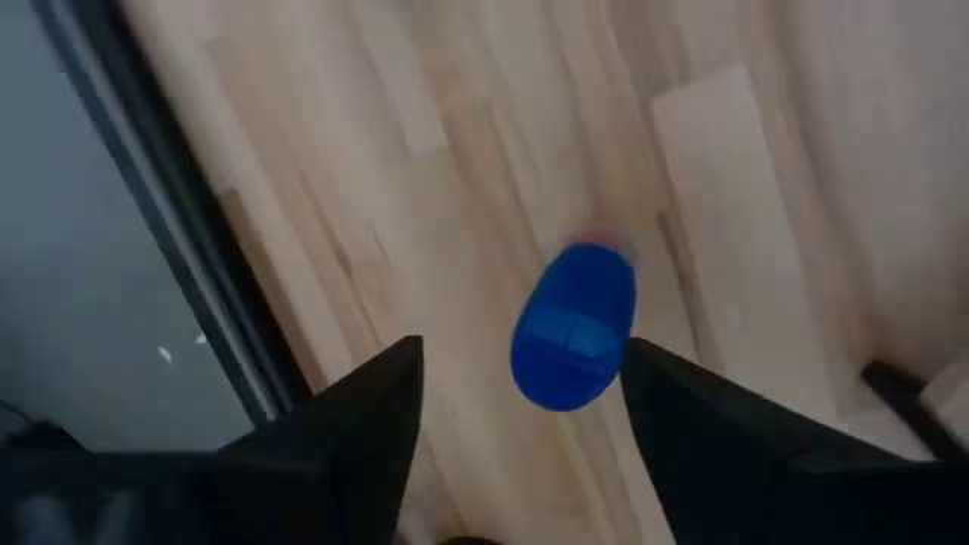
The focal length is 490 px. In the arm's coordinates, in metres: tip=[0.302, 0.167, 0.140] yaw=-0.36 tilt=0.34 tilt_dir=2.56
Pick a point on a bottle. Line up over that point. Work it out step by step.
Bottle: pixel (573, 326)
Spot straight below the gripper: (582, 280)
Offset right in the image ≈ -0.001 m
Offset up in the image ≈ -0.014 m
Image right, in the arm's axes = (cos(yaw), sin(yaw)) = (cos(-0.36), sin(-0.36)) = (0.936, -0.352)
Image up, in the arm's axes = (-sin(yaw), cos(yaw)) = (0.352, 0.936)
Move = offset right * image right + offset up * image up = -0.001 * (0.936, -0.352) + (-0.014) * (0.352, 0.936) = (-0.006, -0.013) m
Goal = tip + move = (0.302, 0.167) + (-0.006, -0.013) = (0.296, 0.154) m
Distance to move = sqrt((-0.006)^2 + (-0.013)^2) = 0.014 m
Lined up before the move (within 0.02 m)? 0.014 < 0.02, so yes
